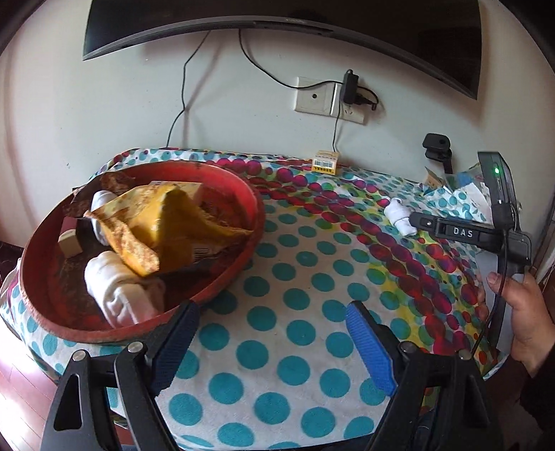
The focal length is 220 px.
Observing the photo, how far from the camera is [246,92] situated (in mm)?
427

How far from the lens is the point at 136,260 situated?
0.434 ft

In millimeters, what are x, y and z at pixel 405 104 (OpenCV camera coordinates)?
(326, -313, 427)

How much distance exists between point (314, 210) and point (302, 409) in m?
0.260

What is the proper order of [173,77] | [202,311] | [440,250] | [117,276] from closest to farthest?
1. [117,276]
2. [202,311]
3. [440,250]
4. [173,77]

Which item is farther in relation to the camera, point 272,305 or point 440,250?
point 440,250

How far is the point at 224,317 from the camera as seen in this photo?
6.54 inches

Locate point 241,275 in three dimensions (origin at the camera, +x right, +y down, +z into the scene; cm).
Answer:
(-3.5, 4.8, 20.6)

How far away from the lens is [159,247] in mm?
134

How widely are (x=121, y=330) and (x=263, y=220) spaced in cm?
16.1

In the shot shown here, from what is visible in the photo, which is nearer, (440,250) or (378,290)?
(378,290)

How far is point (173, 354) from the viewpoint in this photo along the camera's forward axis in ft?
0.224

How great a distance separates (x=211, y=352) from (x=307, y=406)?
0.081 metres

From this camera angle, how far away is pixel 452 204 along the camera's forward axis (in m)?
0.391

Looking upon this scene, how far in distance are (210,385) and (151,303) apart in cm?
7.2

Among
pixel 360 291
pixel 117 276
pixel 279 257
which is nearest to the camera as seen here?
pixel 117 276

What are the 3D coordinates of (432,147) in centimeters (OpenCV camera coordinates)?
(39.6, -20.6, 43.1)

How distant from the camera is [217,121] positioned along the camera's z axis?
1.516 ft

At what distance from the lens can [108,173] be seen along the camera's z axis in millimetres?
222

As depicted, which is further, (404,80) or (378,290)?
(404,80)

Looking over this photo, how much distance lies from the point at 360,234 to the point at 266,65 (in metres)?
0.405

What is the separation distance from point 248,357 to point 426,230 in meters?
0.225

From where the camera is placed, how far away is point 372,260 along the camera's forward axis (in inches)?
9.61
